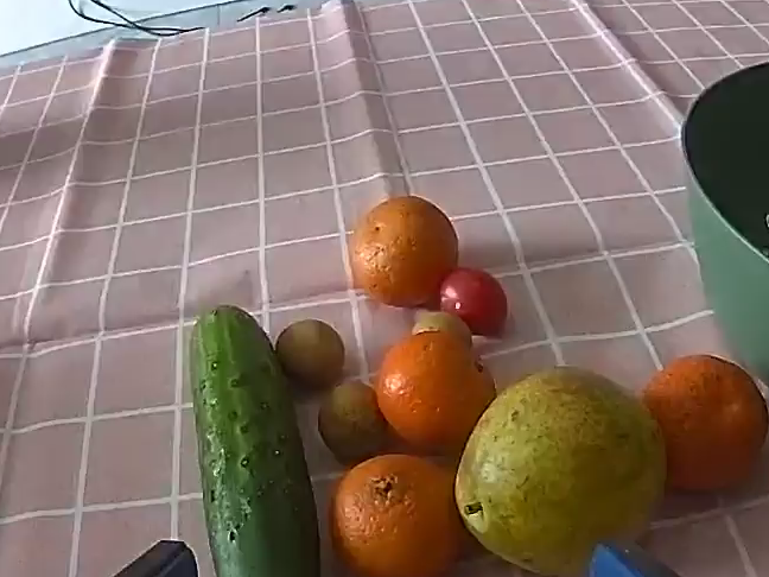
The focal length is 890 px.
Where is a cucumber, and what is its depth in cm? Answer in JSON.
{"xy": [256, 477], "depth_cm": 27.7}
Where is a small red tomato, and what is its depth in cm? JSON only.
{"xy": [474, 300], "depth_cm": 35.0}
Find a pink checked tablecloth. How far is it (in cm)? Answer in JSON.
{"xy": [175, 170], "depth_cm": 48.4}
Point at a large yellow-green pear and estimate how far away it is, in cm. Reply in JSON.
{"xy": [557, 469], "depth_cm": 24.3}
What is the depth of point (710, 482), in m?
0.283
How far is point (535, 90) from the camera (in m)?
0.510
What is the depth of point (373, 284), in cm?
36.7
